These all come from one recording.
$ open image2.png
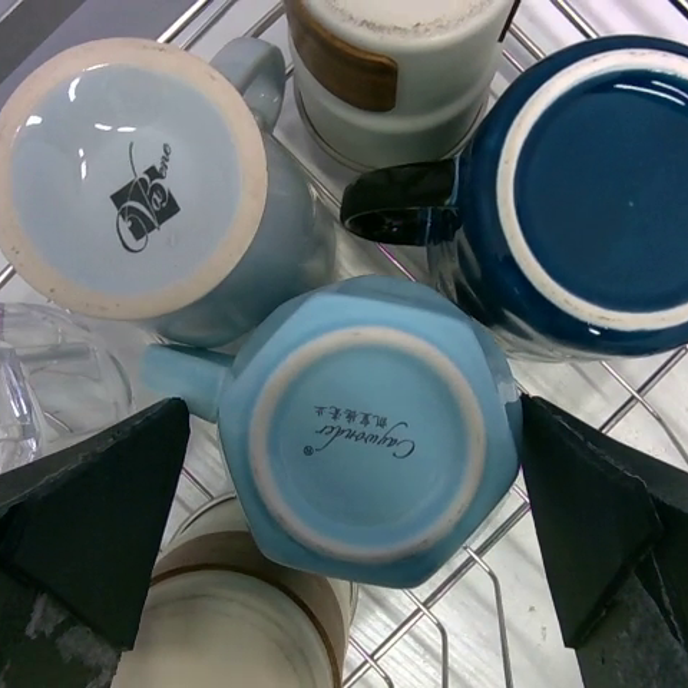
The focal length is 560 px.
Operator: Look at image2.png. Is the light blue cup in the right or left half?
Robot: Left.
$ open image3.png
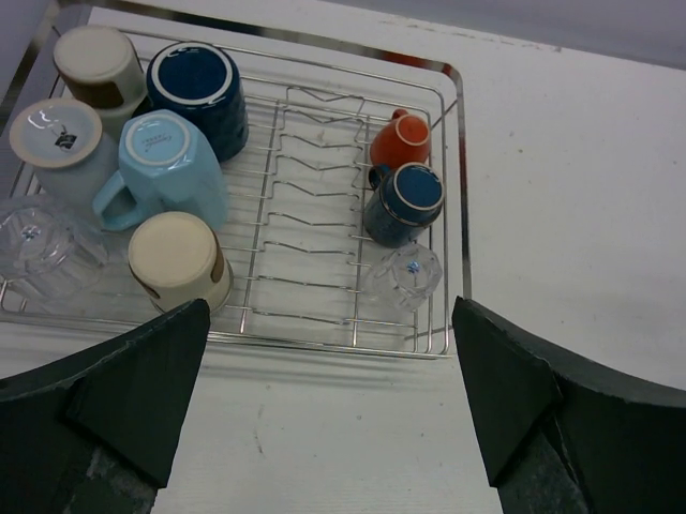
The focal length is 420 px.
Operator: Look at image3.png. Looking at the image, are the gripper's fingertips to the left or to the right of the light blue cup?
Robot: Right.
